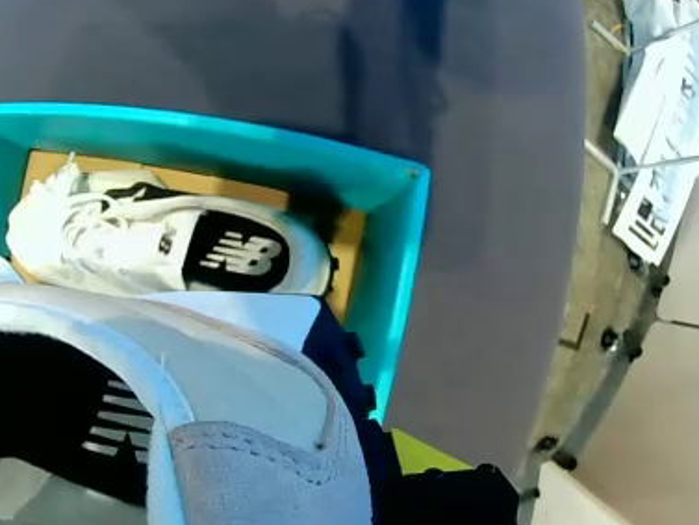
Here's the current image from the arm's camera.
Input: I want to know how far point column 581, row 154 is from the camera. Use centimeters.
Output: ~39.1 cm
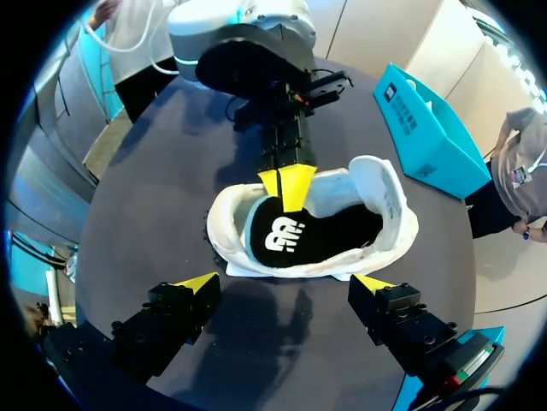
Input: I want to know how far point column 228, row 204 is from the camera. Use centimeters.
Output: ~12.4 cm
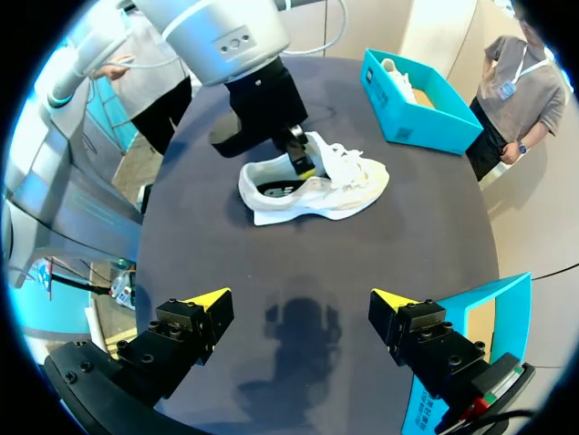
Input: I want to know how far point column 294, row 220 is from the camera. Use centimeters.
Output: ~37.4 cm
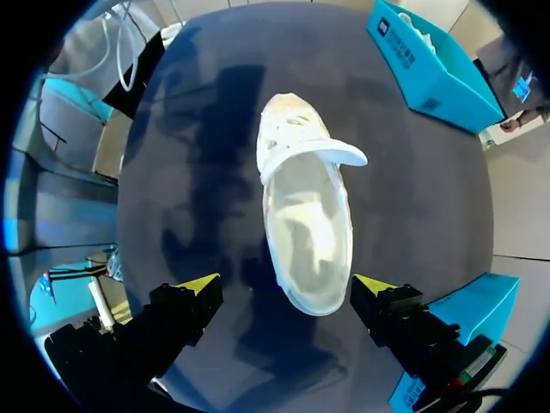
Input: I want to know how far point column 355, row 176 is from the camera. Use centimeters.
Output: ~26.7 cm
